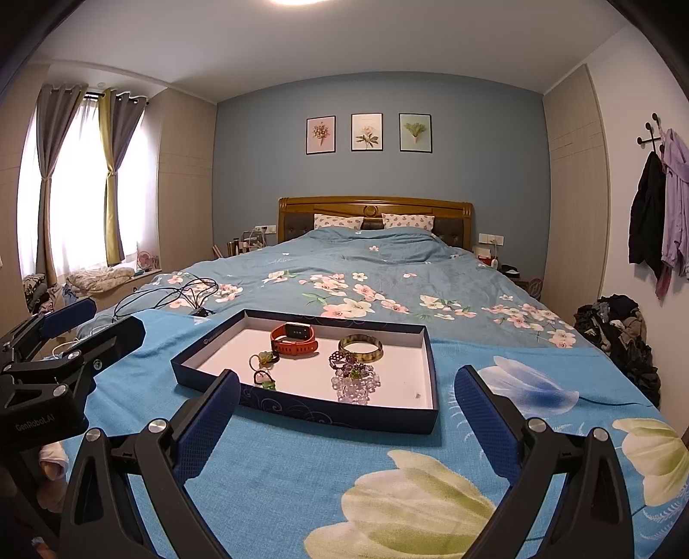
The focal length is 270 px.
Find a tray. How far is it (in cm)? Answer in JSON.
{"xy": [221, 352], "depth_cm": 34.8}
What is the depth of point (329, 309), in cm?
65.7
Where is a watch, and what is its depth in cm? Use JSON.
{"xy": [302, 344], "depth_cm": 34.8}
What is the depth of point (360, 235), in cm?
203.0
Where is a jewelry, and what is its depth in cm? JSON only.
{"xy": [355, 381], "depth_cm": 29.7}
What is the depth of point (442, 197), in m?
2.15
